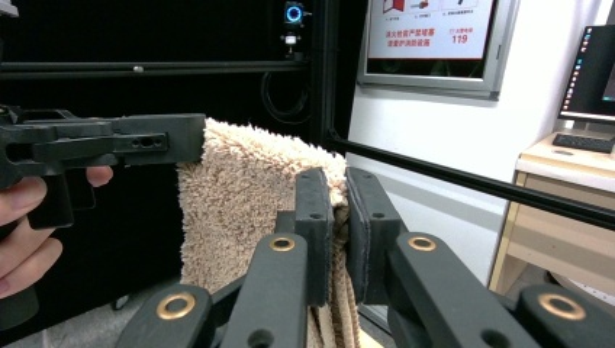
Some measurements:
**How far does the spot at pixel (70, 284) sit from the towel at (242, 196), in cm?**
Roughly 137.5 cm in a straight line.

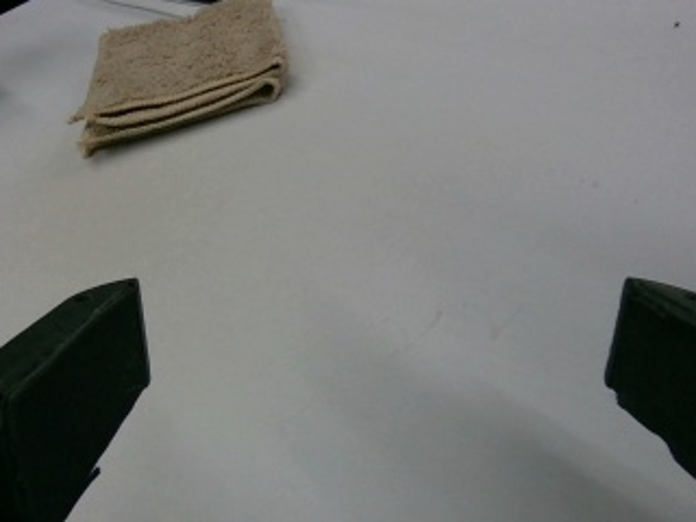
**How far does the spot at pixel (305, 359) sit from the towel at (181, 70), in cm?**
Roughly 21.3 cm in a straight line.

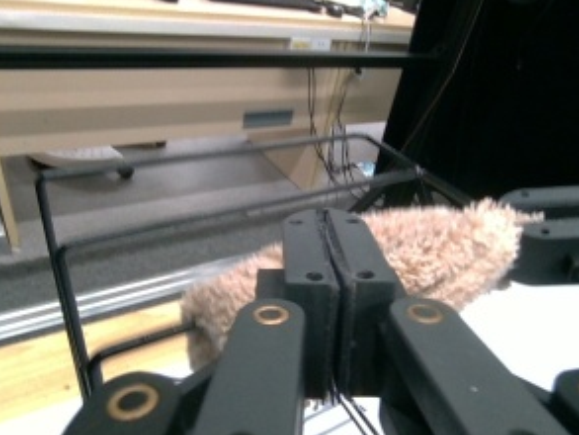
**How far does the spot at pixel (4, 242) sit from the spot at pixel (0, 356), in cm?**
Roughly 105.7 cm in a straight line.

